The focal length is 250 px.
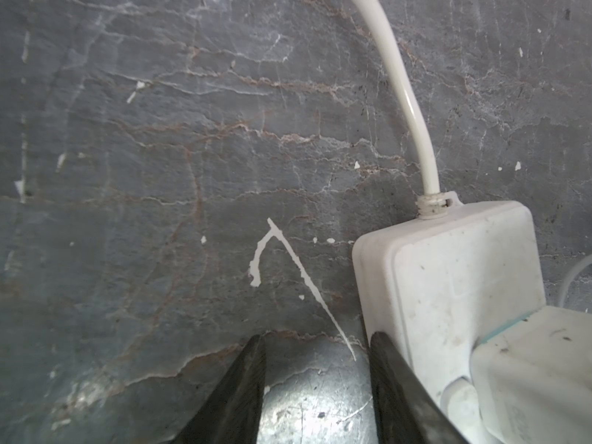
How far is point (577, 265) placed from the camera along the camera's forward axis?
0.500ft

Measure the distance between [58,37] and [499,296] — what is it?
0.604ft

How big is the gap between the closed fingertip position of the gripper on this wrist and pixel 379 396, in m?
0.03

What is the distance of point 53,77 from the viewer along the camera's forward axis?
3.36 inches

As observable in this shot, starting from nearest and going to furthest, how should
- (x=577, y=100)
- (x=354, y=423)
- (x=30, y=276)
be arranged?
(x=30, y=276) < (x=354, y=423) < (x=577, y=100)

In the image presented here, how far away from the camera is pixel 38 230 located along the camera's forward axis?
0.09 meters

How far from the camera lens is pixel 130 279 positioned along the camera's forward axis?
9.1 cm

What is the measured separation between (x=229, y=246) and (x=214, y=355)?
0.124 feet

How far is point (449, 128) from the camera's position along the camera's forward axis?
4.94 inches

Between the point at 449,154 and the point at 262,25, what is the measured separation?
0.355ft

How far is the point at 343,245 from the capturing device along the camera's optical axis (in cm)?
11.0

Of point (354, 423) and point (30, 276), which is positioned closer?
point (30, 276)

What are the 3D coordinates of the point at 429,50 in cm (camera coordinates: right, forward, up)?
(7.2, 12.2, 8.6)

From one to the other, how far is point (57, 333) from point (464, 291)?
0.14 meters

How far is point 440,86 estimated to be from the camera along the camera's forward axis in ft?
0.41

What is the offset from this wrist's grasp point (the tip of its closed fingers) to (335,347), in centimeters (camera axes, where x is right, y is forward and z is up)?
(0.9, 1.3, -0.4)

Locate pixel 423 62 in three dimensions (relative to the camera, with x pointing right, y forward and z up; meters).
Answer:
(0.068, 0.122, 0.079)

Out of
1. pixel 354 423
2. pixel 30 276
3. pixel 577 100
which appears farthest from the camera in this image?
pixel 577 100

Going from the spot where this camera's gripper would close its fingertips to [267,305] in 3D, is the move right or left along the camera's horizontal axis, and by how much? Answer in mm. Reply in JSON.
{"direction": "left", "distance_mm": 19}

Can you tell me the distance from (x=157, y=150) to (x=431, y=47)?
14.1cm

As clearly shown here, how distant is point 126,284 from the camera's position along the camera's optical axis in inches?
3.56

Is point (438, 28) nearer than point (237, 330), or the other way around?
point (237, 330)

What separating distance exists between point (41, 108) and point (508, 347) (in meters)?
0.18

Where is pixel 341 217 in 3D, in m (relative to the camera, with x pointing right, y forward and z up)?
(0.021, 0.110, 0.002)

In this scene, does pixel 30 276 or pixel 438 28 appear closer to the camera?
pixel 30 276

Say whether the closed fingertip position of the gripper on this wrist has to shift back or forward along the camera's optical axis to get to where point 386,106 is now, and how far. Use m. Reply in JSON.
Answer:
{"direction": "forward", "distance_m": 0.020}

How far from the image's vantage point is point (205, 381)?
0.10 meters
